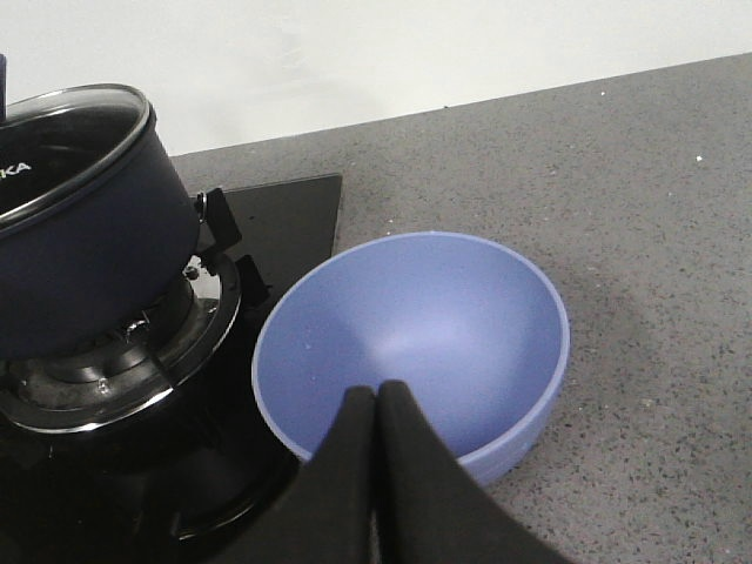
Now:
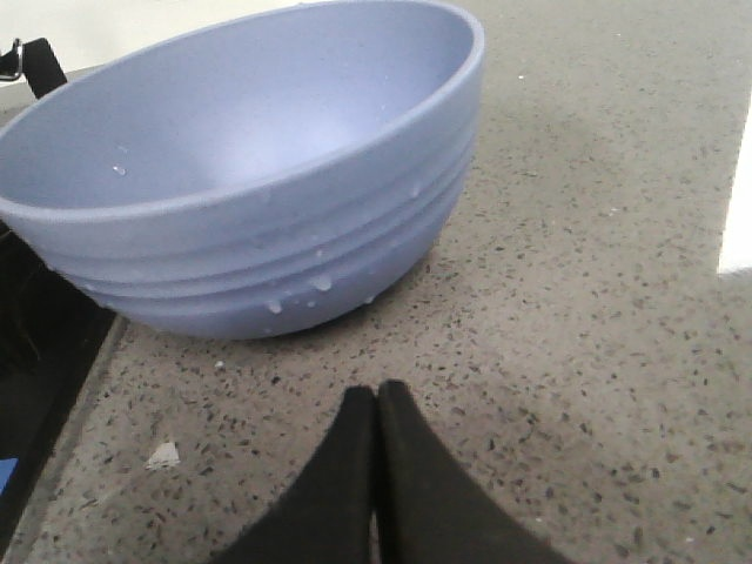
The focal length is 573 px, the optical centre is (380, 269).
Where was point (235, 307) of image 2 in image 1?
hidden
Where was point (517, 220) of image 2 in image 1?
[581, 399]
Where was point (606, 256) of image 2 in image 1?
[642, 446]
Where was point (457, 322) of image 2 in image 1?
[539, 489]
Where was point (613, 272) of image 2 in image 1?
[645, 460]
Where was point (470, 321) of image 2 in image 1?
[548, 490]
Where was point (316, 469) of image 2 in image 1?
on the gripper
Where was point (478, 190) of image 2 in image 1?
hidden
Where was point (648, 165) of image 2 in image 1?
[678, 358]
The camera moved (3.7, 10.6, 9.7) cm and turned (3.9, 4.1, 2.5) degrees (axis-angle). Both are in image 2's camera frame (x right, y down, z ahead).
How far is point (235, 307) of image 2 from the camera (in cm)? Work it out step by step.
In image 1: hidden, so can't triangulate
Depth by eye ≈ 14.1 cm
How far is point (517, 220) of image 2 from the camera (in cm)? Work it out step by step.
In image 1: (581, 399)
Lens distortion: small
Corrected for the turn = (581, 399) rotated by (-3.9, -4.1, -2.5) degrees = (545, 429)
Parallax in y = 429 − 220 = 209 px
Pixels from centre = 429 − 269 = 160 px
Depth = (focal length × move down − pixels from centre × move ahead) ÷ parallax = (573 × 10.6 − 160 × 9.7) ÷ 209 = (6073.8 − 1552) ÷ 209 = 4521.8 ÷ 209 = 21.6 cm
